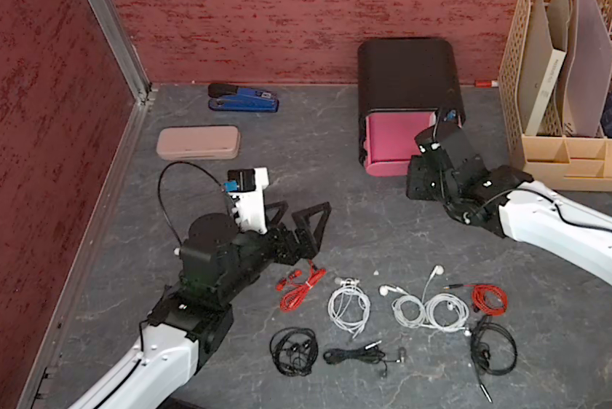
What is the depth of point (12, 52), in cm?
82.2
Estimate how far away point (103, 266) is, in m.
0.951
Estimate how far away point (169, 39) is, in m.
1.170
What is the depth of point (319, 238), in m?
0.751
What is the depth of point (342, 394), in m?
0.816
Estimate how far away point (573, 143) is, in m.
1.028
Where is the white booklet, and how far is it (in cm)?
(547, 87), 92.7 cm
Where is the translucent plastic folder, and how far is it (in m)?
(589, 71), 1.039 m
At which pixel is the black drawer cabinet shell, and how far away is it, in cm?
(398, 75), 105.6 cm
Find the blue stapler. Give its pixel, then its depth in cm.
(233, 98), 118.6 cm
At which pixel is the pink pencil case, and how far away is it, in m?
(177, 142), 1.104 m
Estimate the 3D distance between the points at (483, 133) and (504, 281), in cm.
34.2
